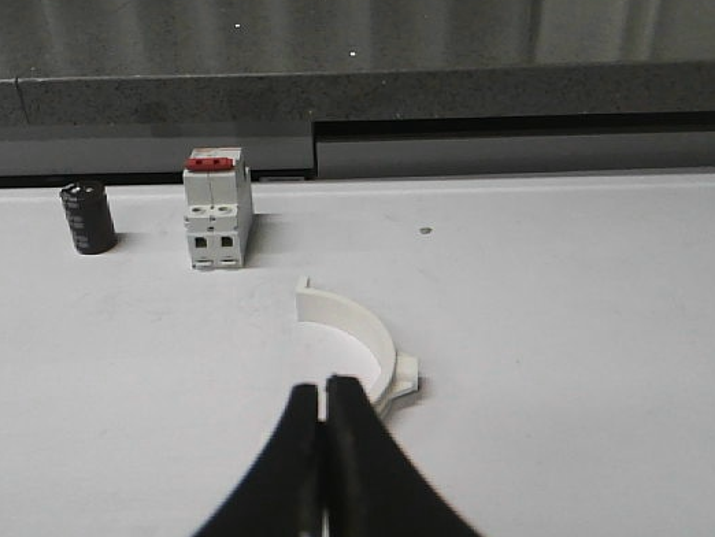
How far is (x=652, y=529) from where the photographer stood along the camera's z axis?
287 millimetres

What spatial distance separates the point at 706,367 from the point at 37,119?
493 millimetres

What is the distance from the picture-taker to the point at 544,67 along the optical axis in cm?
50.6

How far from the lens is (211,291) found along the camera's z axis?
436 mm

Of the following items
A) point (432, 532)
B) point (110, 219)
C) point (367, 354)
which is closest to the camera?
point (432, 532)

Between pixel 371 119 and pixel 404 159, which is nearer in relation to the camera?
pixel 371 119

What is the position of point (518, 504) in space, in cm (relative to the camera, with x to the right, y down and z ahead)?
(6.8, 10.1, 29.7)

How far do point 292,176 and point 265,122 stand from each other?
0.05 metres

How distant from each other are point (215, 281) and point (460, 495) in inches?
8.67

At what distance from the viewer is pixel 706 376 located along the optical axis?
1.191ft

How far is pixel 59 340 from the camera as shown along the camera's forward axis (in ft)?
1.30

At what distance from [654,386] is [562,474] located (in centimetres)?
8.2

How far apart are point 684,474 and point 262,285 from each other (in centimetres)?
25.6

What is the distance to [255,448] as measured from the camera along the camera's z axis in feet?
1.07

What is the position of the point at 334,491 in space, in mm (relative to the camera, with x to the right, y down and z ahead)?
(-3, 30, 92)

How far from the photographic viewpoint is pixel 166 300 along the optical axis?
42.8 cm

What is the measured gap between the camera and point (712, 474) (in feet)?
1.01

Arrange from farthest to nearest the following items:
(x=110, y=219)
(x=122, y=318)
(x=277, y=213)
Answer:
(x=277, y=213) → (x=110, y=219) → (x=122, y=318)

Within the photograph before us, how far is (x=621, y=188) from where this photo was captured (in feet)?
1.78

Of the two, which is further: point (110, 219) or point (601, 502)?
point (110, 219)

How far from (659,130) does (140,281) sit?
417 mm

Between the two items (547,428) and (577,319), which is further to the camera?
(577,319)

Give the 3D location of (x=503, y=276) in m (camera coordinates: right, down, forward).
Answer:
(0.094, 0.005, 0.444)
